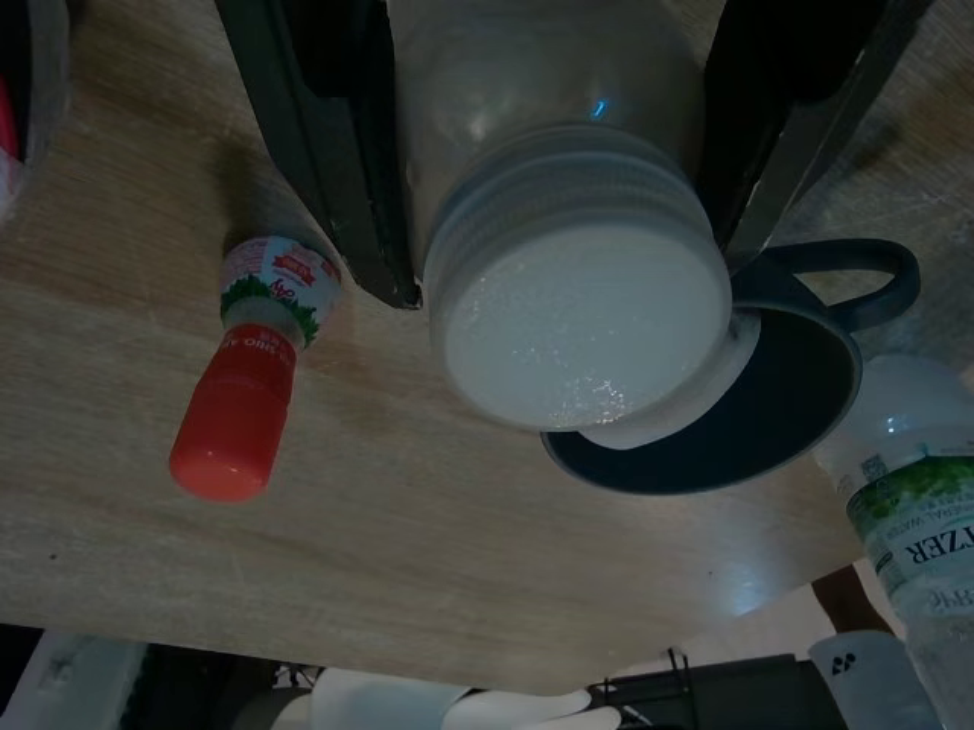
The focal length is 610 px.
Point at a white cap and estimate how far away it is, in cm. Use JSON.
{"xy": [576, 272], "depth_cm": 6.5}
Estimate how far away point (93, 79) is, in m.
0.17
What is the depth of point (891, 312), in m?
0.18
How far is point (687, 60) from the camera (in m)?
0.08
